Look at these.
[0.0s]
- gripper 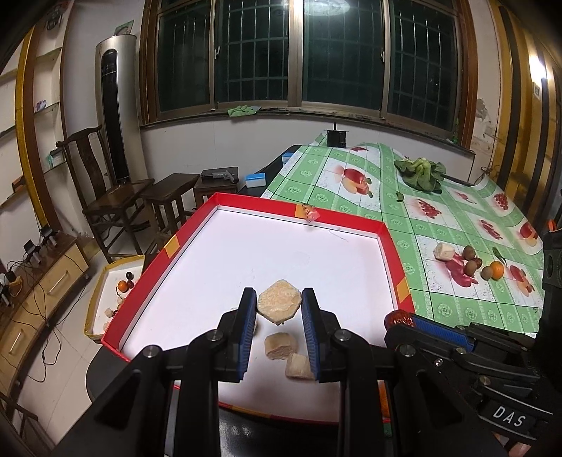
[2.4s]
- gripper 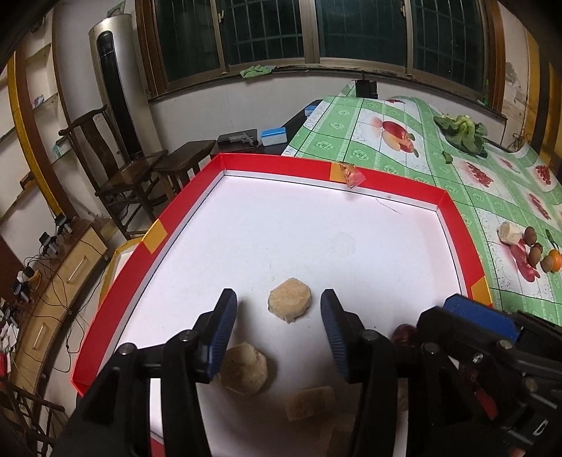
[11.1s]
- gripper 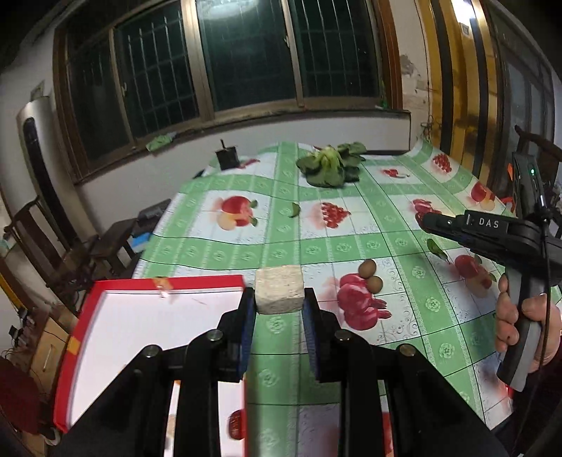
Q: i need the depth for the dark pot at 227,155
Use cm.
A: 54.5 cm
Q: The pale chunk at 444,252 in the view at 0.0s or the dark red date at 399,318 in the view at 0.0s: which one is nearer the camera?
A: the dark red date
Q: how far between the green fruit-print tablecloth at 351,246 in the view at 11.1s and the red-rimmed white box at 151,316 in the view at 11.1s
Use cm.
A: 31.3 cm
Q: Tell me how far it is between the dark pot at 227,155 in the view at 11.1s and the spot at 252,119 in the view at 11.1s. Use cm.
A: 81.1 cm
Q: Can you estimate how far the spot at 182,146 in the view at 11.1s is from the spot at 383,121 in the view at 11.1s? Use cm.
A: 134.6 cm
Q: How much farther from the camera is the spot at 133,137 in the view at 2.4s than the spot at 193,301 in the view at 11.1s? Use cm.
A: 92.7 cm
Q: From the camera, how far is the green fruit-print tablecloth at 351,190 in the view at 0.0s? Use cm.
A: 41.2 cm
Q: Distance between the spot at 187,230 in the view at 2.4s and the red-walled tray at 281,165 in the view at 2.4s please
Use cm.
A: 11.6 cm
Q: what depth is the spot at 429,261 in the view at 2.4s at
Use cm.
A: 15.0 cm
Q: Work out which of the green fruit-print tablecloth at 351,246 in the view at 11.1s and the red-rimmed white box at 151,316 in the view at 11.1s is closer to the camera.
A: the red-rimmed white box
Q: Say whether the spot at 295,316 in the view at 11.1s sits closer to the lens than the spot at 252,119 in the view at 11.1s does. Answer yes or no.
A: yes
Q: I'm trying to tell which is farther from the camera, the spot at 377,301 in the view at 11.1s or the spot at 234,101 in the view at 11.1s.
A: the spot at 234,101 in the view at 11.1s
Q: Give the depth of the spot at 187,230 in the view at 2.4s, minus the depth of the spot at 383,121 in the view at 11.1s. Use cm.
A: -99.2 cm
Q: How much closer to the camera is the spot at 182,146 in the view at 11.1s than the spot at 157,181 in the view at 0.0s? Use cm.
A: 51.3 cm
